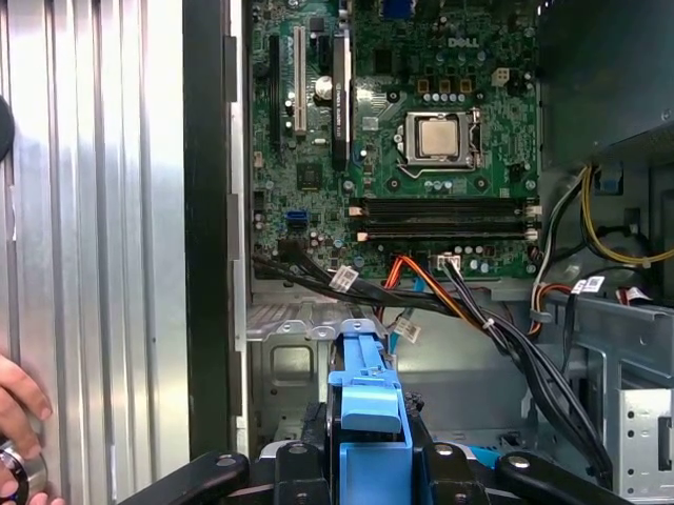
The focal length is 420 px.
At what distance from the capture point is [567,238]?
0.37m

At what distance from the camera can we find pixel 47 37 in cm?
35.9

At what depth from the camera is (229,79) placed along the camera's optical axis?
19.7cm

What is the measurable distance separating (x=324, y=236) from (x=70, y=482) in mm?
317

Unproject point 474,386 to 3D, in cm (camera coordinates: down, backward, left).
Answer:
(11.7, -37.5, -12.4)

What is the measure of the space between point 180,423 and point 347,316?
212 millimetres

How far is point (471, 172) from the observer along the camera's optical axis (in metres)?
0.35

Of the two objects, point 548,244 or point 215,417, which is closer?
point 215,417

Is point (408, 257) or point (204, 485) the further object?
point (408, 257)

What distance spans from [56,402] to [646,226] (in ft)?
1.79

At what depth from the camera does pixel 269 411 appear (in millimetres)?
364

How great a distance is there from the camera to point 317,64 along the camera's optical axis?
0.35 metres

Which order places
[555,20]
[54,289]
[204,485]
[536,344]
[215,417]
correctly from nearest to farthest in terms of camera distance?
[204,485]
[215,417]
[536,344]
[555,20]
[54,289]

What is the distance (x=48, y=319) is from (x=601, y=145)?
464 mm

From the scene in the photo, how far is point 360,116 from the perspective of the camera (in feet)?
1.15

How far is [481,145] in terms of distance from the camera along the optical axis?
0.35 meters

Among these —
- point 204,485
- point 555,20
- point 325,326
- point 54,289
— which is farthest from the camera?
point 54,289

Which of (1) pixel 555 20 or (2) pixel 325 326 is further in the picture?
(1) pixel 555 20

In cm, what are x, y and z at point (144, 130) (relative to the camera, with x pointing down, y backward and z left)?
(-11.1, -36.2, 16.8)

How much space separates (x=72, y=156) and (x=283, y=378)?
26.9 centimetres

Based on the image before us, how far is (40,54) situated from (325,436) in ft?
1.37

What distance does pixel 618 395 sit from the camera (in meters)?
0.21

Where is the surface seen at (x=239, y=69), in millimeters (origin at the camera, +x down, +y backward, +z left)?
(-91, -200, 47)
